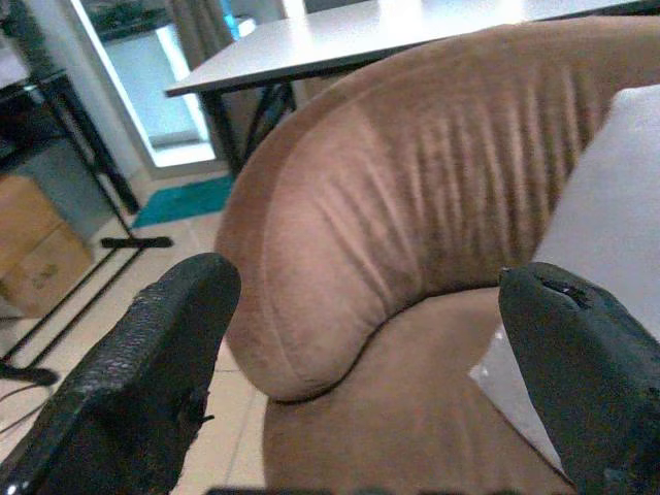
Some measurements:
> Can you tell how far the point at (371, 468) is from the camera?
19.4in
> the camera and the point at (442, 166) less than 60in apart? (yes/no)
Yes
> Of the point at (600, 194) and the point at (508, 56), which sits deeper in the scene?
The point at (508, 56)
